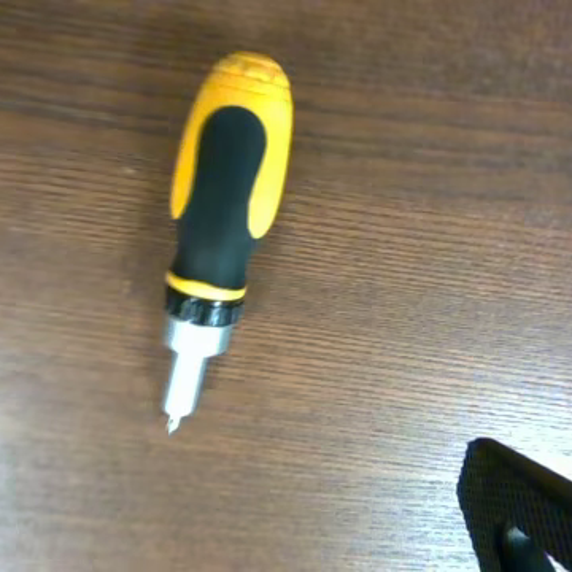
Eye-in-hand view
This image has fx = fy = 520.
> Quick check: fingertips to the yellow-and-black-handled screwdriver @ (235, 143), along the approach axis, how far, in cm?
6.4
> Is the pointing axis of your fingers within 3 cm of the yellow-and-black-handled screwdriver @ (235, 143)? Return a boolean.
False
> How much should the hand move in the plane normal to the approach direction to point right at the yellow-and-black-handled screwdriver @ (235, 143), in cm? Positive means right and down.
0.5, -4.7
